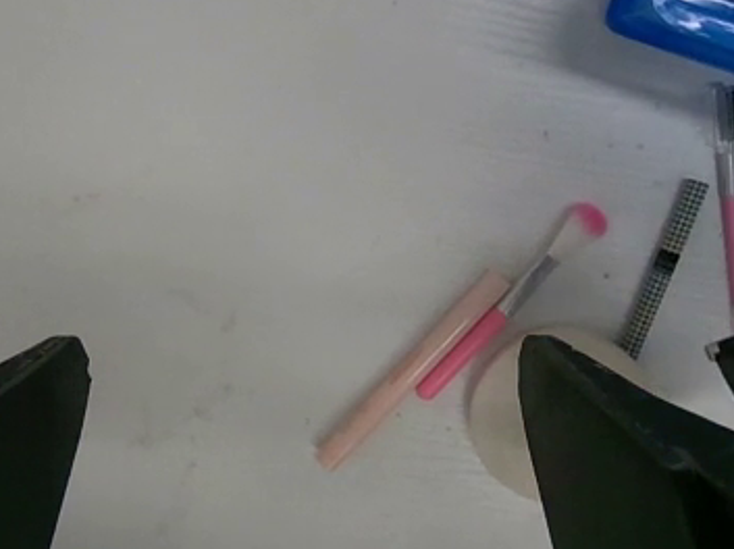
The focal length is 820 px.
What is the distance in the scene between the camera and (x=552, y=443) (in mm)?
129

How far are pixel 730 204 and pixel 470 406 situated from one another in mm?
154

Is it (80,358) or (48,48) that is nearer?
(80,358)

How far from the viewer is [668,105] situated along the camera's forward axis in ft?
1.235

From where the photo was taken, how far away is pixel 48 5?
1.231 feet

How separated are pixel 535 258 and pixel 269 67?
0.508 ft

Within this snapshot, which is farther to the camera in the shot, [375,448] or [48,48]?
[375,448]

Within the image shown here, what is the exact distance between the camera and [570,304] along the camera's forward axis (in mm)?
397

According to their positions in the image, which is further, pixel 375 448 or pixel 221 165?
pixel 375 448

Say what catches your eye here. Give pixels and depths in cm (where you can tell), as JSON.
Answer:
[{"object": "sticks", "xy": [410, 373], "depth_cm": 40.1}, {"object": "puff", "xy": [510, 408]}]

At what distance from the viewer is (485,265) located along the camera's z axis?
394mm

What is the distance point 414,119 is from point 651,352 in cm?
16.1

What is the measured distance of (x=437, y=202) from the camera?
38.9cm

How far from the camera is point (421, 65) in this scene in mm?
376

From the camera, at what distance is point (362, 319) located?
40.2cm

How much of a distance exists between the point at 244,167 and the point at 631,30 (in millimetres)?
185

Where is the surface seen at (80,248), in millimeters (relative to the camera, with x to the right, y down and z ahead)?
(-143, -13, 399)

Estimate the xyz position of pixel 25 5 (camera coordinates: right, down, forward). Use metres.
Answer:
(-0.162, -0.128, 0.376)
